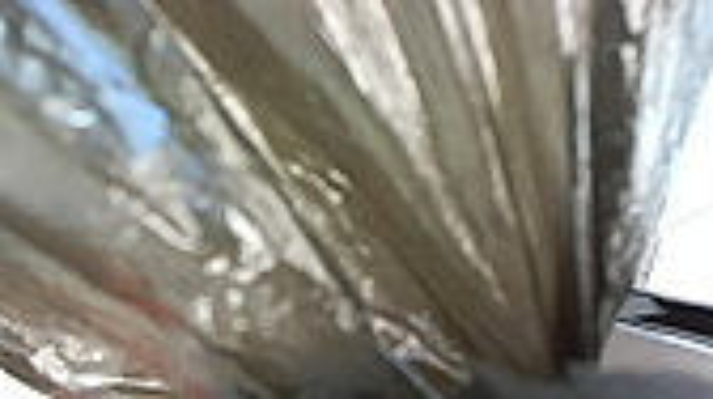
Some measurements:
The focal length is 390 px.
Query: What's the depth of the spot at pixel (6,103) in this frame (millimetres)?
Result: 83
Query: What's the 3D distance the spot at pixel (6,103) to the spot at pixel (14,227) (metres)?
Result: 0.035
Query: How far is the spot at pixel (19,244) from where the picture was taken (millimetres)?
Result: 101
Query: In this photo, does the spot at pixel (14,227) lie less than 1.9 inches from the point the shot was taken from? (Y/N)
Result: N.
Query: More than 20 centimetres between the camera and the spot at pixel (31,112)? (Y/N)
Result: N.
